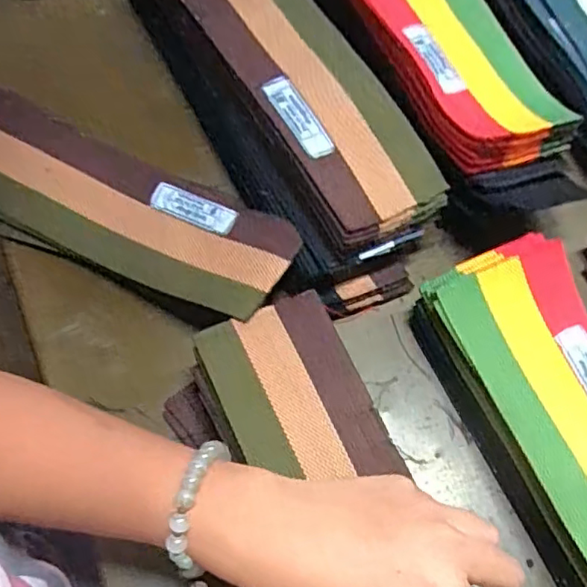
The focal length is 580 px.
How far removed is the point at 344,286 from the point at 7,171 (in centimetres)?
25.4

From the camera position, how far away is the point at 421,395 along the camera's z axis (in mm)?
374

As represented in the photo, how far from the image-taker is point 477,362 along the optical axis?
1.127ft

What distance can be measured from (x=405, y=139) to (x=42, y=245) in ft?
0.938

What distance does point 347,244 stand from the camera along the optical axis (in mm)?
374

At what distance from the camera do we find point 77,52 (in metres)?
0.574

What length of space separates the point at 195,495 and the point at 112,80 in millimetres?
431

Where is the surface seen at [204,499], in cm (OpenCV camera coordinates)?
(-3.6, 8.6, 22.9)

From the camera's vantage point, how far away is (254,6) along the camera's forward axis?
17.42 inches

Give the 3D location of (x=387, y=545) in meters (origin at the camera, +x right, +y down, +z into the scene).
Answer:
(0.037, 0.100, 0.211)

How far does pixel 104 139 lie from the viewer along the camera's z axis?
0.578m

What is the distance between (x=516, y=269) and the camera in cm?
35.3

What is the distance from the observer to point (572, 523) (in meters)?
0.296

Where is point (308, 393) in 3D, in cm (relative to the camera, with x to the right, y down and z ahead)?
(0.9, 6.0, 33.0)

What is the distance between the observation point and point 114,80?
0.565m

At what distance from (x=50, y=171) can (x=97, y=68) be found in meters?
0.158
